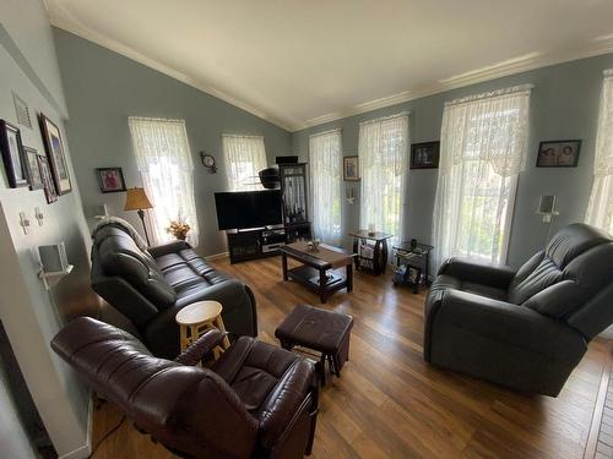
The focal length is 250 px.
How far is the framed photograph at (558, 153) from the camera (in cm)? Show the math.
Edge pixels: (537, 153), (579, 153)
True size ≈ 36.6 cm
Size in the image = 579 - 537 = 42 px
Depth = focal length × true size / size in the image = 250 × 36.6 / 42 = 217.9 cm
